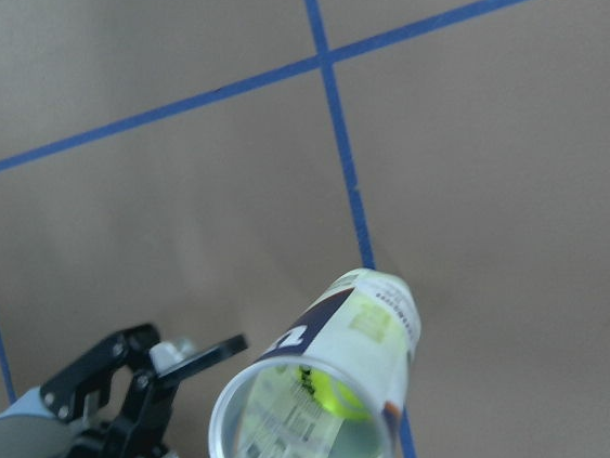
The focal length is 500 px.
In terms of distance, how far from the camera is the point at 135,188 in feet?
1.48

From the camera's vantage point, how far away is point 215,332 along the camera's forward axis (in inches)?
17.48

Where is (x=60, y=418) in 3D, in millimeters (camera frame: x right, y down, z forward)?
(-105, 81, 213)

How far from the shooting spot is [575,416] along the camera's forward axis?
0.37m

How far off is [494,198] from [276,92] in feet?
0.61

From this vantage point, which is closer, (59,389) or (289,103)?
(59,389)

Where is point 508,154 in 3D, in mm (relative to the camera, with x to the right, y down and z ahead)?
(145, -54, 360)

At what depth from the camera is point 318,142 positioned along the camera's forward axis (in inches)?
15.66

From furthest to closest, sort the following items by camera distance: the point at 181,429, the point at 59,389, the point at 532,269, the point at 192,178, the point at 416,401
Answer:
the point at 181,429, the point at 192,178, the point at 416,401, the point at 532,269, the point at 59,389

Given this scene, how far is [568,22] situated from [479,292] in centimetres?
19.8

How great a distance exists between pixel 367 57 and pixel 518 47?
10.5cm

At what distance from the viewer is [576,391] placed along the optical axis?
1.202 feet

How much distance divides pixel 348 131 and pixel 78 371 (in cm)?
26.1

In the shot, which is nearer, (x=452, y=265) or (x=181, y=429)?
(x=452, y=265)

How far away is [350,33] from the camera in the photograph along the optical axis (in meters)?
0.38

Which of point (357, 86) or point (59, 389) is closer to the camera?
point (59, 389)

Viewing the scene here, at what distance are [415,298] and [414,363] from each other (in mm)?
52

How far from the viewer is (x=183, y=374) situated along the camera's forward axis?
195 mm

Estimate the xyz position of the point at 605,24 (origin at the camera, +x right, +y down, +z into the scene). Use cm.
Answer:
(20.0, -13.7, 33.4)

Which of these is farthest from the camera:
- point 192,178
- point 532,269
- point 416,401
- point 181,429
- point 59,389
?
point 181,429

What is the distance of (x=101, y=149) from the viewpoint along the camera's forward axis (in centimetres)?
45.5

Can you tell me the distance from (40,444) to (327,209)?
255 mm

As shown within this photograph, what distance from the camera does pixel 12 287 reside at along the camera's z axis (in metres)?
0.50
